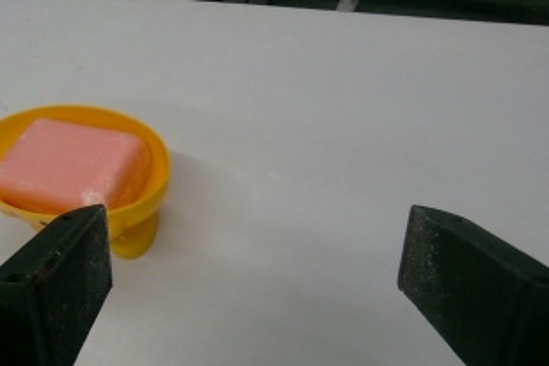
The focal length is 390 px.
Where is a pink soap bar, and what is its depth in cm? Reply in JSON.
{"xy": [73, 166], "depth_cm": 20.2}
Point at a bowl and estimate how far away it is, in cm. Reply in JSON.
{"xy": [134, 217], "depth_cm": 19.2}
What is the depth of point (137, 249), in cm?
22.7
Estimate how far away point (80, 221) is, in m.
0.089
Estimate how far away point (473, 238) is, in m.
0.079
